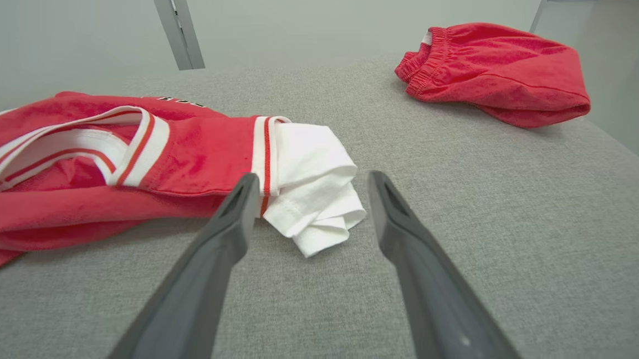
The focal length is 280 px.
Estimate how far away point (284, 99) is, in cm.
32.2
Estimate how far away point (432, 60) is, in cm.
29.6
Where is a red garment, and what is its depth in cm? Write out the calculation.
Position in the image: (489, 66)
Edge pixels: (418, 51), (588, 97)
Size in pixels = sqrt((588 - 418)^2 + (97 - 51)^2) = 176 px
Actual size ≈ 16.9 cm
Distance from the camera = focal length * actual size / size in pixels = 280 * 16.9 / 176 = 26.9 cm
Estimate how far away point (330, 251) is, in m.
0.179
